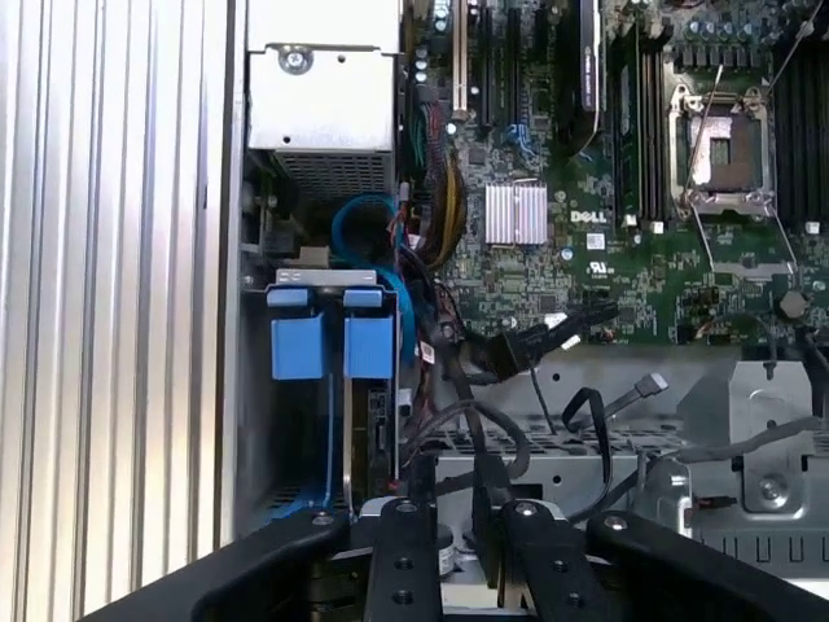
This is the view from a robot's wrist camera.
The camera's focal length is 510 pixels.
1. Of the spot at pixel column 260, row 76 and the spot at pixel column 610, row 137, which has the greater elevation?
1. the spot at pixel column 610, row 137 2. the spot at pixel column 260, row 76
2
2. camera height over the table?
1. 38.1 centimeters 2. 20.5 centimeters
1
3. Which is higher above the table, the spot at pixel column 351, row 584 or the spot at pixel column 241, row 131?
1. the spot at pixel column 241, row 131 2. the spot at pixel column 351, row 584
2
